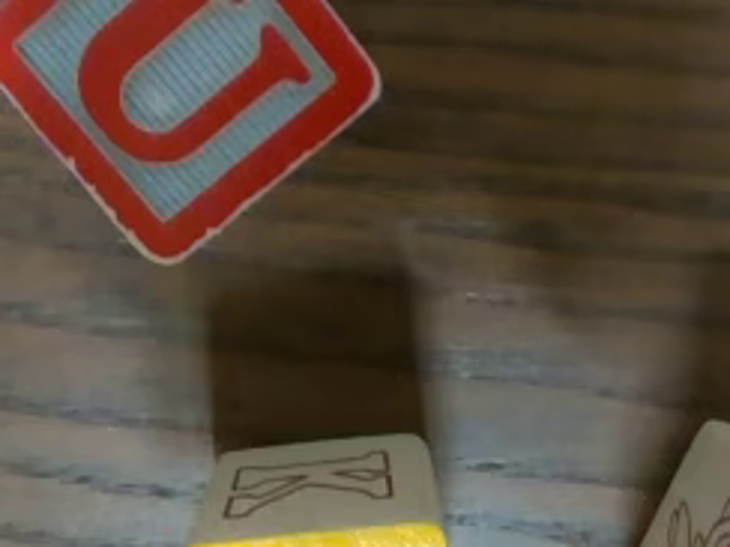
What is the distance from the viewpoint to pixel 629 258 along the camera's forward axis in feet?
0.427

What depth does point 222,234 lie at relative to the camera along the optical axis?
5.08 inches

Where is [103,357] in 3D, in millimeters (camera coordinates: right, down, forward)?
(-36, 11, 131)

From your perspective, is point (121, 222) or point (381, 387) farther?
point (381, 387)

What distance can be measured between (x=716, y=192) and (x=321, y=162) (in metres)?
0.052

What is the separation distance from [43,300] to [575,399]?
0.073 metres

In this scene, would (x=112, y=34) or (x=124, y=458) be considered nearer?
(x=112, y=34)

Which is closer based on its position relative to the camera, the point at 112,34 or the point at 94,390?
the point at 112,34

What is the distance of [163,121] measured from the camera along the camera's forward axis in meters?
0.098

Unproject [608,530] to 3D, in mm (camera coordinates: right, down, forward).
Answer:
(35, 37, 136)

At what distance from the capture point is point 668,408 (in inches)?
5.25

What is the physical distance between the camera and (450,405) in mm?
133

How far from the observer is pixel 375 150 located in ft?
0.419

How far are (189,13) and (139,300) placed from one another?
0.047 meters

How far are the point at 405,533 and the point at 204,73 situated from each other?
52 mm

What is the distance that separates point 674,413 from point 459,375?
0.100 ft

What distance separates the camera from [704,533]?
0.120 m

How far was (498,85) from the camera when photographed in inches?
4.98

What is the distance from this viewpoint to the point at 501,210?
129 mm

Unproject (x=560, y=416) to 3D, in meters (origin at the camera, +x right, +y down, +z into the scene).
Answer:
(0.027, 0.020, 0.133)

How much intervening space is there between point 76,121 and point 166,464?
0.056 meters
